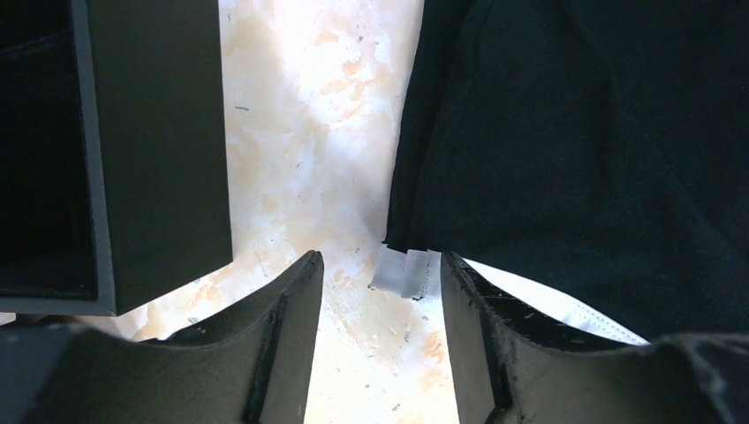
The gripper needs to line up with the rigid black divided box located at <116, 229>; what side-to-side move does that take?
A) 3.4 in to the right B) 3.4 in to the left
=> B)
